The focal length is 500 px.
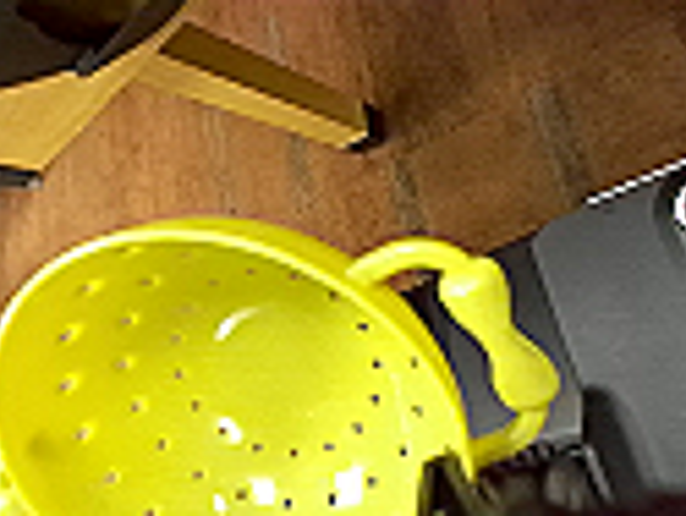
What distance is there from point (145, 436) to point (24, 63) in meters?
0.274

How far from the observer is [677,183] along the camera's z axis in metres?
0.440

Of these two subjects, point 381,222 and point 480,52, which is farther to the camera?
point 381,222

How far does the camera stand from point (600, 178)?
75.0 centimetres

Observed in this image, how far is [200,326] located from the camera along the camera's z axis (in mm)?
173

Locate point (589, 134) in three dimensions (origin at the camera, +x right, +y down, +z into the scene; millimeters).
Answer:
(393, -198, 763)

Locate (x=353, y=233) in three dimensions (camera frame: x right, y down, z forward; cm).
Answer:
(2.6, -5.5, 110.7)

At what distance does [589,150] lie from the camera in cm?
76.2

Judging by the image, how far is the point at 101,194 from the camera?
211.0cm

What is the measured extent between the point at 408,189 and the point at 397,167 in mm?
57

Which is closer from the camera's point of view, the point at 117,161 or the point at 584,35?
the point at 584,35

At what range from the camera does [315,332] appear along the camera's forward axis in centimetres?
16.9

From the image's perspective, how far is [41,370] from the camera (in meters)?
0.161

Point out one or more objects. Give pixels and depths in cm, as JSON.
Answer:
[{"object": "yellow perforated bowl", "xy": [200, 387], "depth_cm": 17.5}]

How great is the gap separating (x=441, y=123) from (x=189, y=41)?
47.0 centimetres

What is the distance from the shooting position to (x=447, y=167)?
940mm

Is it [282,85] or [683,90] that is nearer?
[683,90]

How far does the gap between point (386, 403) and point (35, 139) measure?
1.620 feet
